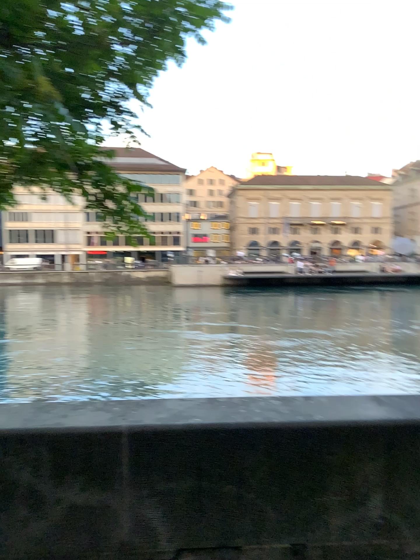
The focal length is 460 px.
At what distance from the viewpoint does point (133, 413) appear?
231 cm

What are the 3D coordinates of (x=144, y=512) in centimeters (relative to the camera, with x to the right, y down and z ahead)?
(-31, 114, 221)

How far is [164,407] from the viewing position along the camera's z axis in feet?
7.67

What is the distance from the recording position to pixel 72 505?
7.19 feet

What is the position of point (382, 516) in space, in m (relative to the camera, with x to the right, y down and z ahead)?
(0.85, 1.19, 2.28)

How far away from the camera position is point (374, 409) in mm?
2277

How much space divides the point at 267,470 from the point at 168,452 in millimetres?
483

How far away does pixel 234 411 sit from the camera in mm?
2320

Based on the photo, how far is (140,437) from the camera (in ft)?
7.21

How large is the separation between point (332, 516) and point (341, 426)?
0.44 metres

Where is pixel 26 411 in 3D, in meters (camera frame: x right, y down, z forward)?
(-0.91, 0.68, 2.29)

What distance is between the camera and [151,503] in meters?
2.21

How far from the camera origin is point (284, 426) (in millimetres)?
2244

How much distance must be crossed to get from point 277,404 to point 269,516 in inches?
20.7

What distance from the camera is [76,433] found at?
2184 millimetres
